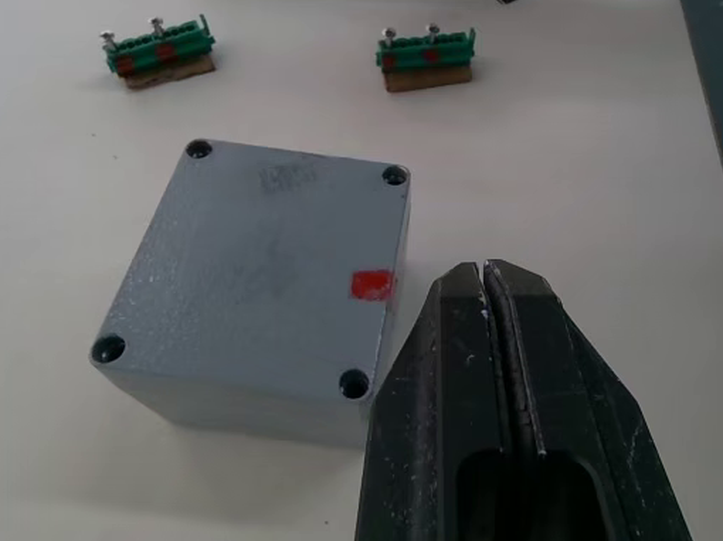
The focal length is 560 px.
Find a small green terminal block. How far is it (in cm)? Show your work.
Pixel: (431, 60)
Opposite edges: (376, 62), (473, 52)
Span in pixels = sqrt((473 - 376)**2 + (62 - 52)**2) = 98 px
True span ~ 4.7 cm
Depth = focal length * true span / span in pixels = 560 * 4.7 / 98 = 26.9 cm
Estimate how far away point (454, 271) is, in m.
0.089
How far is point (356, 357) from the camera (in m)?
0.137
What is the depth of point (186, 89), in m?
0.265
